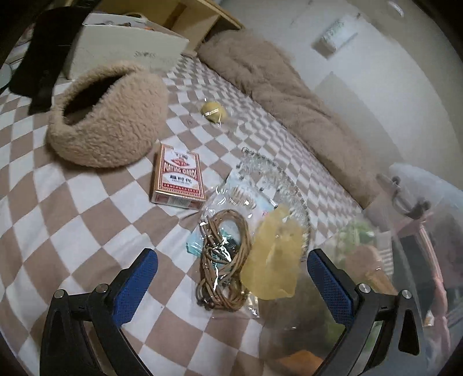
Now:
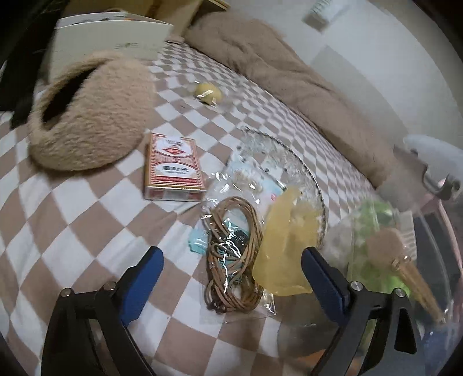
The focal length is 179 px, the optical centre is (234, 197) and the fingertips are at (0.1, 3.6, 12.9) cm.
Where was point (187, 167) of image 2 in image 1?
[191, 178]
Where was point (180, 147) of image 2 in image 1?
[185, 159]
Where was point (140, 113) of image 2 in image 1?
[154, 124]
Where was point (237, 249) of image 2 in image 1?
[228, 255]
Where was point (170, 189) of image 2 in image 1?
[174, 196]
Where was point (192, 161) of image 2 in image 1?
[195, 174]
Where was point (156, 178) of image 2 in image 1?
[162, 184]
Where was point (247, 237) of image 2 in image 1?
[238, 245]
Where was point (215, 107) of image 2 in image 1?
[220, 126]
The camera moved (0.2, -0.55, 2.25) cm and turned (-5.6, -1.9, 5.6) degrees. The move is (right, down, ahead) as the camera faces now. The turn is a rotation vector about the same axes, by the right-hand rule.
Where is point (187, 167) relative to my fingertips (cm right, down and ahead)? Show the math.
Same point in image 1: (191, 178)
Lens distortion: small
Without the rotation = (191, 178) rotated by (5.6, 1.9, -5.6) degrees = (194, 164)
Disparity in x = 194 − 187 = 7 px, too small to triangulate
Estimated depth ≈ 17.0 cm
Right of the camera ≈ -4.6 cm
Down from the camera ≈ -3.0 cm
Offset = (right, down, depth) − fingertips = (-4.6, -3.0, 17.0) − (0.1, 3.6, 12.9) = (-4.7, -6.6, 4.1) cm
Would closing now pinch that exact spot? no
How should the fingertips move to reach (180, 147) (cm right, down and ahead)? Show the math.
Same point in image 1: (185, 159)
Lens distortion: small
Without the rotation = (185, 159) rotated by (5.6, 1.9, -5.6) degrees = (186, 146)
Disparity in x = 186 − 180 = 6 px, too small to triangulate
Estimated depth ≈ 18.2 cm
Right of the camera ≈ -5.9 cm
Down from the camera ≈ -5.5 cm
Offset = (right, down, depth) − fingertips = (-5.9, -5.5, 18.2) − (0.1, 3.6, 12.9) = (-6.0, -9.1, 5.3) cm
Would closing now pinch that exact spot? no
